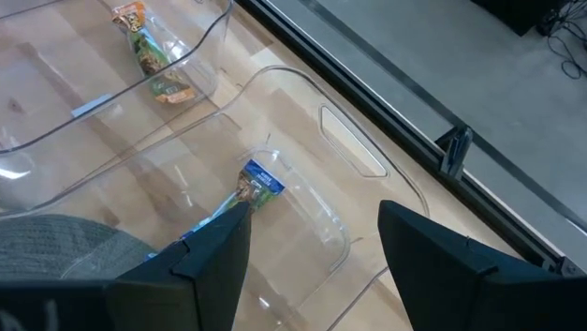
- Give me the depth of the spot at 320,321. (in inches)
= 10.5
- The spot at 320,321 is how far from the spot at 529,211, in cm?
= 167.3
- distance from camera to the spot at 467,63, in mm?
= 1883
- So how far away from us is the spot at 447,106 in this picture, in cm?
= 168.7
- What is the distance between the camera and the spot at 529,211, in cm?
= 148.8
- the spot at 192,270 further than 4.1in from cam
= no
